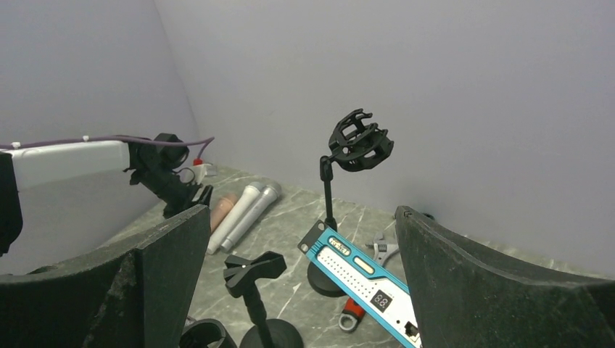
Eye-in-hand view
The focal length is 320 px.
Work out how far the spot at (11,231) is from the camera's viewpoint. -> approximately 40.5 centimetres
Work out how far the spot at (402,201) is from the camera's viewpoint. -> approximately 74.9 centimetres
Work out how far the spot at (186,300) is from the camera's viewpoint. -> approximately 12.3 centimetres
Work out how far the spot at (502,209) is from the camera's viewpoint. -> approximately 63.1 centimetres
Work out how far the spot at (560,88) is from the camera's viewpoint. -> approximately 48.1 centimetres
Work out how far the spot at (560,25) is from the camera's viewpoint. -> approximately 44.5 centimetres
